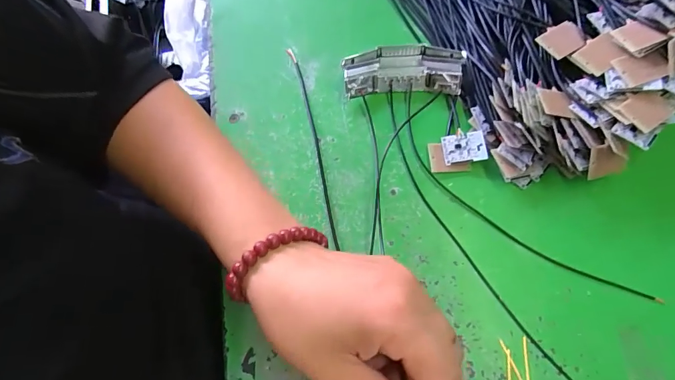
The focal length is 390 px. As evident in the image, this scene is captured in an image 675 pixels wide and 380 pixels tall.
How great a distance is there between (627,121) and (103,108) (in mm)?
345

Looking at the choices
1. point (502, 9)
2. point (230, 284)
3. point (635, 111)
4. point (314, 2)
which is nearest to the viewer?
point (230, 284)

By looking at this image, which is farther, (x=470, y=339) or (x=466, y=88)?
(x=466, y=88)

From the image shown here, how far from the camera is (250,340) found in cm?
28.0

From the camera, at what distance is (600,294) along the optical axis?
0.276 meters

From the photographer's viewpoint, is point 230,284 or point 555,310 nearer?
point 230,284

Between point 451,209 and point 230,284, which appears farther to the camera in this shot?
point 451,209

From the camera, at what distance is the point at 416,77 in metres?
0.329

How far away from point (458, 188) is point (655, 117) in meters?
0.138

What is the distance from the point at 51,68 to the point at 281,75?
18.1 centimetres

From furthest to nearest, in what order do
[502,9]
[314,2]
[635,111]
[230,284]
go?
[314,2] → [502,9] → [635,111] → [230,284]

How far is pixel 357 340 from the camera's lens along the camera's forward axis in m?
0.179

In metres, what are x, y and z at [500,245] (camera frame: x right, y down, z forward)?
(0.121, 0.042, 0.291)

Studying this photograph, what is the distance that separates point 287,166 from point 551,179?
210 millimetres

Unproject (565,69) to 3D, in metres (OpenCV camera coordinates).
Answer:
(0.175, -0.092, 0.300)

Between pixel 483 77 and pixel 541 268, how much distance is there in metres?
0.158

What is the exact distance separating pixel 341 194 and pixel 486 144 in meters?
0.123

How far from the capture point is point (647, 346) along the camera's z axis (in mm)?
263

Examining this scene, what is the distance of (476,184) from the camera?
307 mm

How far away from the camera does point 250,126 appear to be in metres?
0.339

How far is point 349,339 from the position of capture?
180mm

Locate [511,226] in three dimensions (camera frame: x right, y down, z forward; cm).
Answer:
(13.1, 2.7, 29.4)

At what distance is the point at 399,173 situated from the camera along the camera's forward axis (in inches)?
12.38
